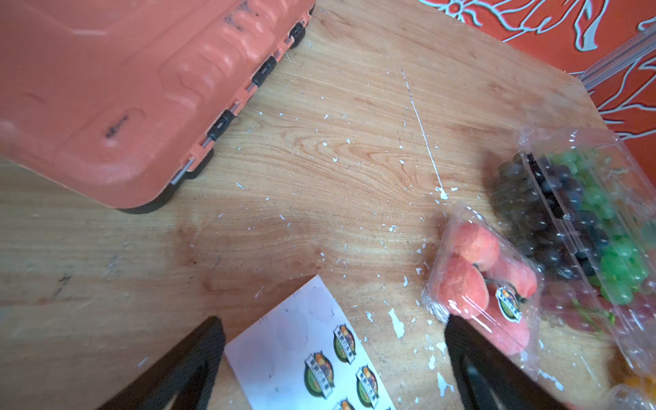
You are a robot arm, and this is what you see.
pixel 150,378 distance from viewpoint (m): 0.063
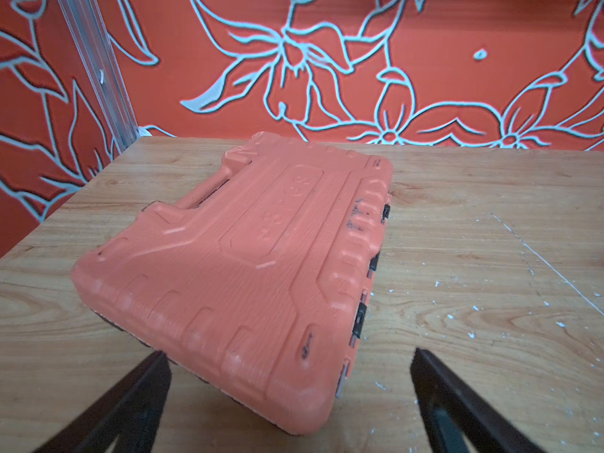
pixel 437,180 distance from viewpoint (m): 0.384
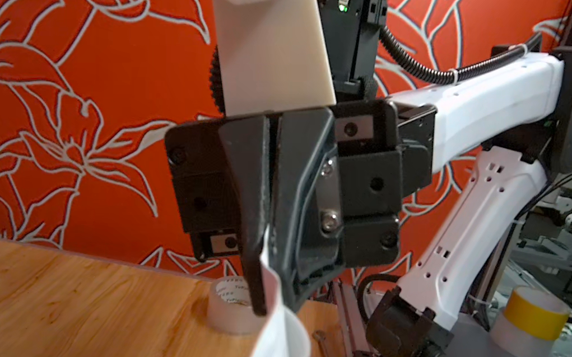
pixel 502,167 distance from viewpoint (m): 0.407
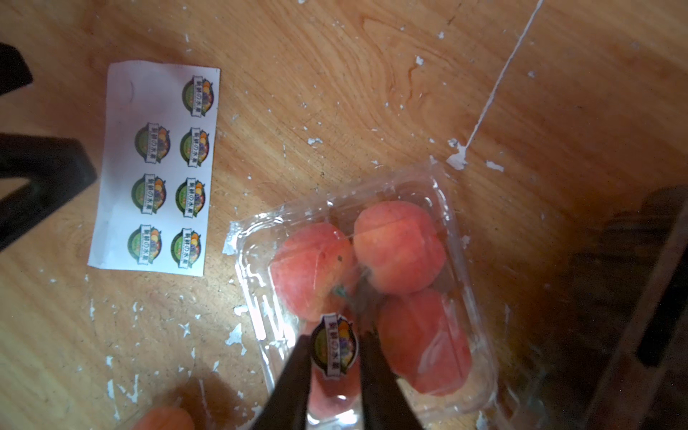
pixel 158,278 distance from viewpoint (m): 0.149
